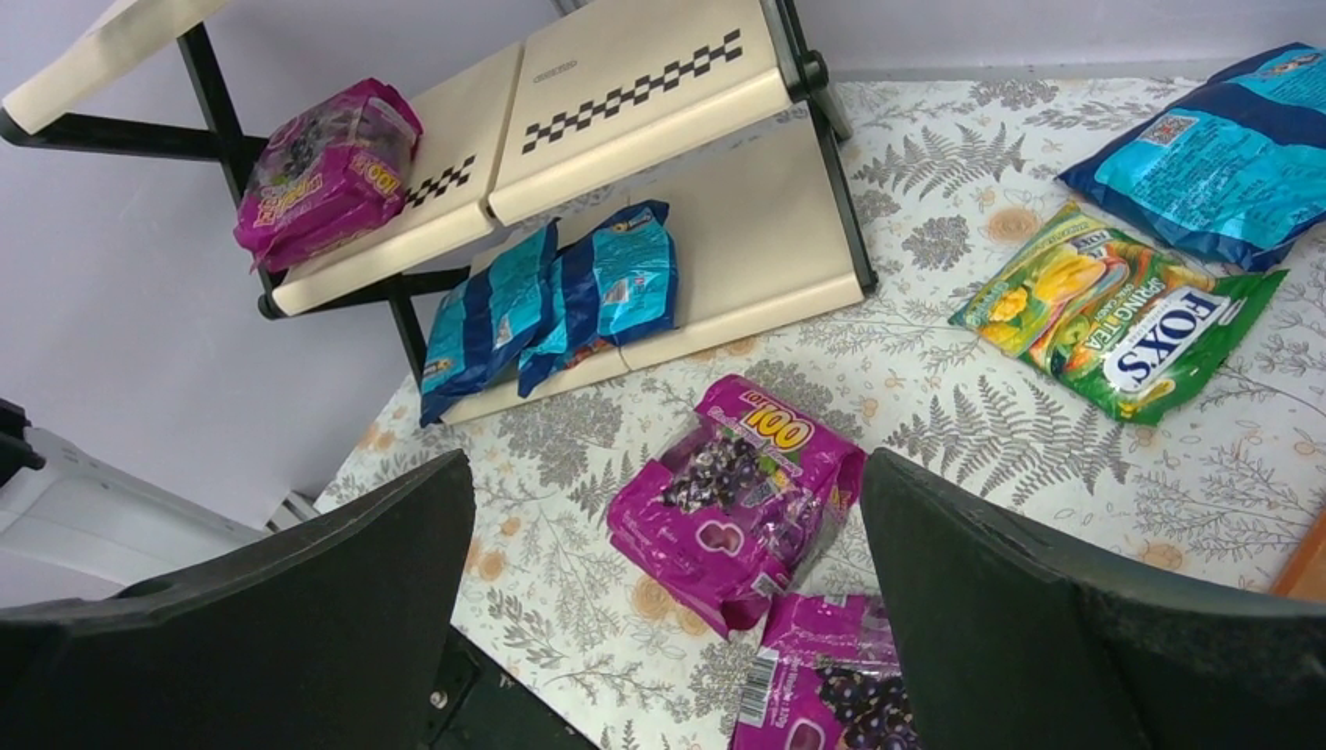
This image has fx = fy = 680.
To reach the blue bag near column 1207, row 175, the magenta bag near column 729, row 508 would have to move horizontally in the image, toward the right.
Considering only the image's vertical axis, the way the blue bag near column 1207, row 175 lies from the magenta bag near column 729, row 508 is up.
